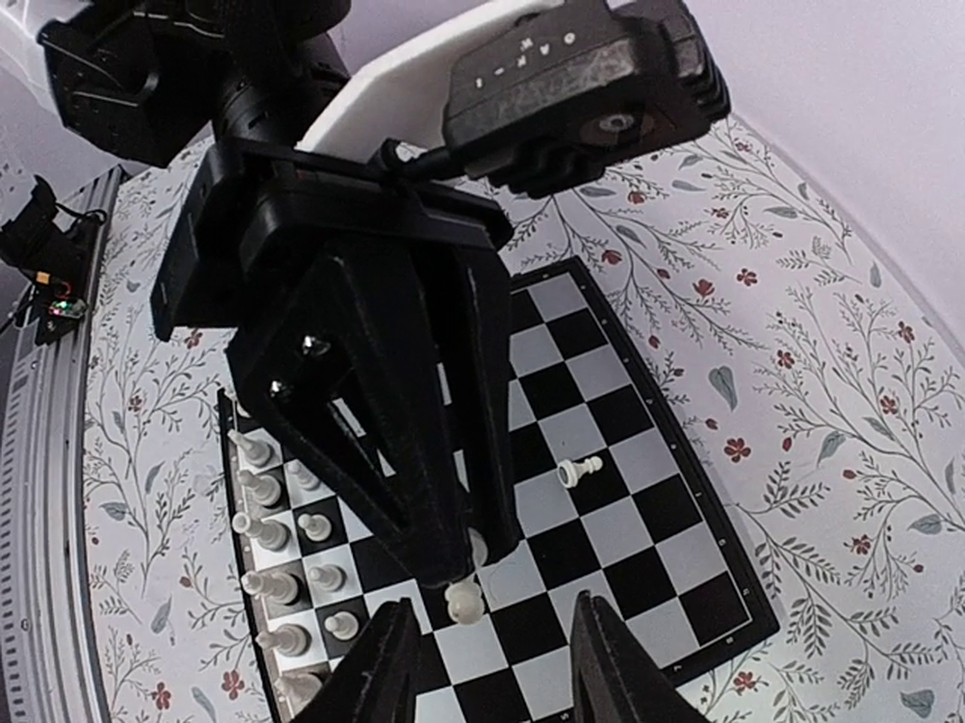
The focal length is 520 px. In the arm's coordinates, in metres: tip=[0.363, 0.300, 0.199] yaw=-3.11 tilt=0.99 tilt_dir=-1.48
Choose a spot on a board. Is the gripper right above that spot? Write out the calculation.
Board: at (649, 544)
Where the gripper would land: (525, 631)
Offset right in the image ~ 0.068 m
Offset up in the image ~ 0.042 m
Image right, in the arm's axes = (cos(yaw), sin(yaw)) = (cos(-3.11), sin(-3.11)) = (-1.000, -0.032)
Image up, in the arm's axes = (-sin(yaw), cos(yaw)) = (0.032, -1.000)
Move = offset right * image right + offset up * image up = 0.068 * (-1.000, -0.032) + 0.042 * (0.032, -1.000) = (-0.067, -0.044) m
Goal = tip + move = (0.363, 0.300) + (-0.067, -0.044) = (0.296, 0.256) m
Length of the move = sqrt((-0.067)**2 + (-0.044)**2) = 0.080 m
Lined up (within 0.02 m)? 0.080 >= 0.02, so no
